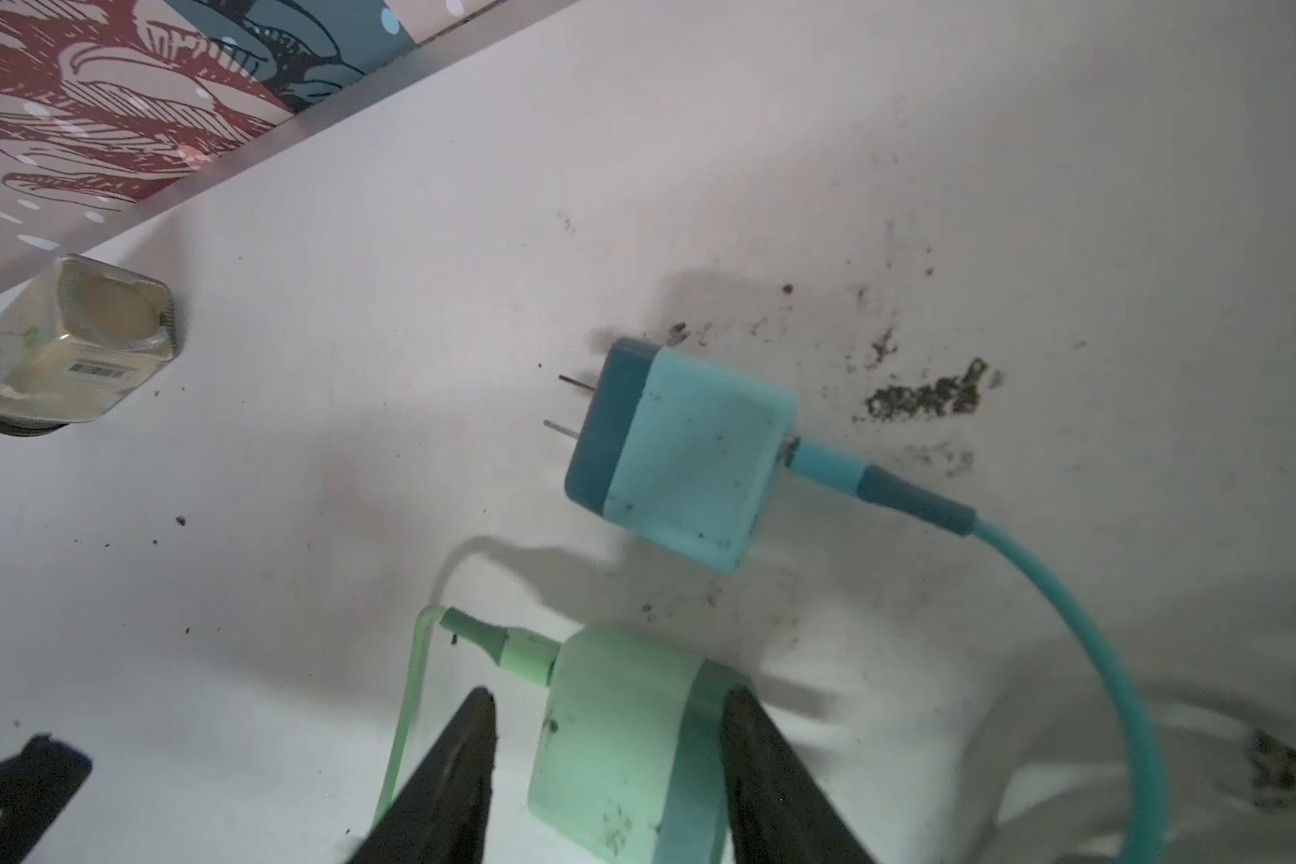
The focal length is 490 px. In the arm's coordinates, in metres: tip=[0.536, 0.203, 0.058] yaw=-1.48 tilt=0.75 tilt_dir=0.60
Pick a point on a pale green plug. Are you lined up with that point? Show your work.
Pale green plug: at (623, 750)
Going straight down, the gripper lands at: (634, 685)
Error right in the picture ≈ -0.002 m
Error up in the picture ≈ -0.013 m
Picture right, in the arm's axes = (cos(yaw), sin(yaw)) = (cos(-1.48), sin(-1.48)) = (0.091, -0.996)
Picture up, in the arm's axes = (-sin(yaw), cos(yaw)) = (0.996, 0.091)
Move = error right * picture right + error up * picture up = -0.002 * (0.091, -0.996) + (-0.013) * (0.996, 0.091) = (-0.013, 0.001) m
New position = tip + move = (0.536, 0.203) + (-0.013, 0.001) = (0.523, 0.204) m
Length of the move = sqrt((-0.013)^2 + 0.001^2) = 0.013 m
Lined up (within 0.02 m)? 0.013 < 0.02, so yes
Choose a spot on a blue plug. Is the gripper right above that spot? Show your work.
Blue plug: at (692, 454)
Going straight down, the gripper lands at: (634, 685)
Error right in the picture ≈ 0.015 m
Error up in the picture ≈ 0.047 m
Picture right, in the arm's axes = (cos(yaw), sin(yaw)) = (cos(-1.48), sin(-1.48)) = (0.091, -0.996)
Picture up, in the arm's axes = (-sin(yaw), cos(yaw)) = (0.996, 0.091)
Move = error right * picture right + error up * picture up = 0.015 * (0.091, -0.996) + 0.047 * (0.996, 0.091) = (0.048, -0.011) m
New position = tip + move = (0.536, 0.203) + (0.048, -0.011) = (0.584, 0.192) m
Length of the move = sqrt(0.048^2 + (-0.011)^2) = 0.049 m
Lined up (within 0.02 m)? 0.049 >= 0.02, so no
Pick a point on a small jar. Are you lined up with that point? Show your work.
Small jar: at (74, 357)
Going straight down, the gripper lands at: (634, 685)
Error right in the picture ≈ -0.262 m
Error up in the picture ≈ 0.102 m
Picture right, in the arm's axes = (cos(yaw), sin(yaw)) = (cos(-1.48), sin(-1.48)) = (0.091, -0.996)
Picture up, in the arm's axes = (-sin(yaw), cos(yaw)) = (0.996, 0.091)
Move = error right * picture right + error up * picture up = -0.262 * (0.091, -0.996) + 0.102 * (0.996, 0.091) = (0.078, 0.270) m
New position = tip + move = (0.536, 0.203) + (0.078, 0.270) = (0.614, 0.473) m
Length of the move = sqrt(0.078^2 + 0.270^2) = 0.281 m
Lined up (within 0.02 m)? 0.281 >= 0.02, so no
